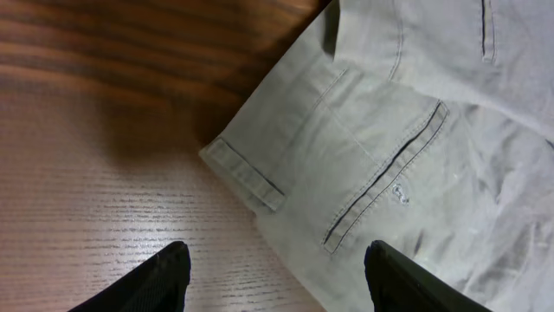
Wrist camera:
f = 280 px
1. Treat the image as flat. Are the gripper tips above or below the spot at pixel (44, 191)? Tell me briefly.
The gripper tips appear below the spot at pixel (44, 191) in the image.
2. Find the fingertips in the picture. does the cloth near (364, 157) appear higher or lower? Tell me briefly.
In the picture, the cloth near (364, 157) appears higher than the fingertips.
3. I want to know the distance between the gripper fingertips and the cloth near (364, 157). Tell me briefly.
I estimate 132 mm.
